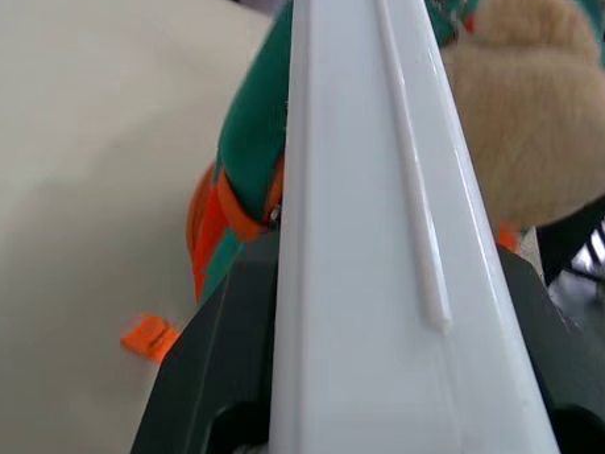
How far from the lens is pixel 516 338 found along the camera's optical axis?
0.062 metres

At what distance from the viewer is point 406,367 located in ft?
0.203

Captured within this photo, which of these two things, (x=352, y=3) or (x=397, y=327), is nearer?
(x=397, y=327)

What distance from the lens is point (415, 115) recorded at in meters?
0.080

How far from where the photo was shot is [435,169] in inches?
2.86

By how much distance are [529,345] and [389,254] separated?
0.070 ft

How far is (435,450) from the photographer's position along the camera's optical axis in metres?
0.061

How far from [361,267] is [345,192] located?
0.011 metres

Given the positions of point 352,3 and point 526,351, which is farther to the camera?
point 352,3

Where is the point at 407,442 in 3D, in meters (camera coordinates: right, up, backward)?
(0.013, -0.026, -0.062)

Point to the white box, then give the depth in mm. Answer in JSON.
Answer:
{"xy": [373, 226], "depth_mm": 66}

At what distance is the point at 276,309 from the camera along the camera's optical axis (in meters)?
0.071

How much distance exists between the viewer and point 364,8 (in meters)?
0.100

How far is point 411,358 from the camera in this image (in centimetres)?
6.2

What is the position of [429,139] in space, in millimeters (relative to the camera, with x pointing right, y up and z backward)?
(19, 13, -77)

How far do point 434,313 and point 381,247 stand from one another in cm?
1.0
